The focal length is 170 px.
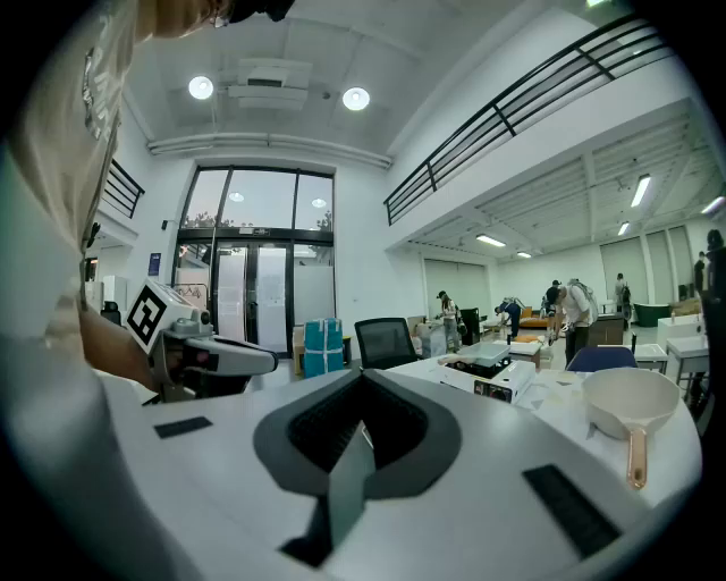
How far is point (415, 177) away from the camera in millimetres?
3003

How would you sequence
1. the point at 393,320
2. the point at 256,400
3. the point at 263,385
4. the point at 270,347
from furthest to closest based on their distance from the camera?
the point at 270,347 → the point at 263,385 → the point at 393,320 → the point at 256,400

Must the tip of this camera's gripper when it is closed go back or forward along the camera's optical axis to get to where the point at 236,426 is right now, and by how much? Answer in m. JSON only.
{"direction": "back", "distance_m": 0.062}

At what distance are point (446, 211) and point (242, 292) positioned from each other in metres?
3.88

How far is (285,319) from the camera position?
323.4 centimetres

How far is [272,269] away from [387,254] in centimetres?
253.0

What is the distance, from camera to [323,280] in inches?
142.07

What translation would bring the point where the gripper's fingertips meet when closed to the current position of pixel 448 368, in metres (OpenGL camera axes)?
(0.340, -0.270, -0.483)

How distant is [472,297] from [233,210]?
6.80m

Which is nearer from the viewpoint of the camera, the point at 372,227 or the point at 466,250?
the point at 372,227

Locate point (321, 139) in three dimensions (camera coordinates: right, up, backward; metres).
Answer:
(-0.984, 3.472, -3.278)

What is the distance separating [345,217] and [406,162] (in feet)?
6.19

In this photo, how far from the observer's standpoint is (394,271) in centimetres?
394.7

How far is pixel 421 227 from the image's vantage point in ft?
9.04

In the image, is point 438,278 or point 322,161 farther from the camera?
point 438,278

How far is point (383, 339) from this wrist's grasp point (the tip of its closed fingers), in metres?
1.30

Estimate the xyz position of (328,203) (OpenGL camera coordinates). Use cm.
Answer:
(-83.0, 195.3, -383.2)

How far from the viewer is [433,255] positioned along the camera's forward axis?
442.2 cm

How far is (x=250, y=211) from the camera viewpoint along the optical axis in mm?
3149

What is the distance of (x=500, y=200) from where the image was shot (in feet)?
6.96

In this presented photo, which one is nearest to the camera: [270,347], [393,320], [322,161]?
[393,320]

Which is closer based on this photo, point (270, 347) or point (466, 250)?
point (270, 347)

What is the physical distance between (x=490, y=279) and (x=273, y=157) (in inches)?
280.79

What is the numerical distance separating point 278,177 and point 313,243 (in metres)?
1.91

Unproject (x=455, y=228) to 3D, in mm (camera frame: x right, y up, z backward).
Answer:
(1961, 1205, -3291)

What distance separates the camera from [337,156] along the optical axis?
3669 mm

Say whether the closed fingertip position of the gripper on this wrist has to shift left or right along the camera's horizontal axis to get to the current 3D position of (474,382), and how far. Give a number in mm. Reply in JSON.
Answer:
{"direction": "right", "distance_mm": 384}
